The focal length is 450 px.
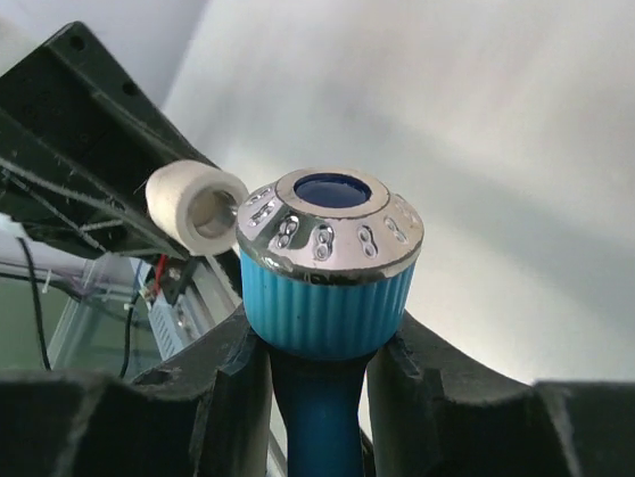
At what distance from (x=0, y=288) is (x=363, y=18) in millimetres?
782

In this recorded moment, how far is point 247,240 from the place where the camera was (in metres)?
0.084

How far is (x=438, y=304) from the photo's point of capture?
23.3cm

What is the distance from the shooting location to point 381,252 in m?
0.080

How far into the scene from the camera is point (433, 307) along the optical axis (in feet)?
0.772

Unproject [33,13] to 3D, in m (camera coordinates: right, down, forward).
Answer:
(-0.397, -0.316, 0.627)

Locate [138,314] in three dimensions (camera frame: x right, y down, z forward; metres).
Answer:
(-0.222, 0.095, 0.554)

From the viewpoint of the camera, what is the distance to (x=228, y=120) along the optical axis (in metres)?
0.500

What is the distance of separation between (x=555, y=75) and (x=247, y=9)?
43.2cm

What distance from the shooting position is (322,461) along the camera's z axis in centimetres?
8.8

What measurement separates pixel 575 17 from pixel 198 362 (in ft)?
0.782

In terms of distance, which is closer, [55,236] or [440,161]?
[440,161]

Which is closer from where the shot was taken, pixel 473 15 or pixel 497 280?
pixel 497 280

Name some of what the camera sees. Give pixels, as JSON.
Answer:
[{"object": "water faucet", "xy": [327, 297]}]

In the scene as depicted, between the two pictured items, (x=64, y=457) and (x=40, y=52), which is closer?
(x=64, y=457)

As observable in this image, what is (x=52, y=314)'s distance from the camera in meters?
0.846

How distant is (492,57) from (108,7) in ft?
2.067

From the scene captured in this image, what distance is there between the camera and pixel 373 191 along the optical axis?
0.091 metres
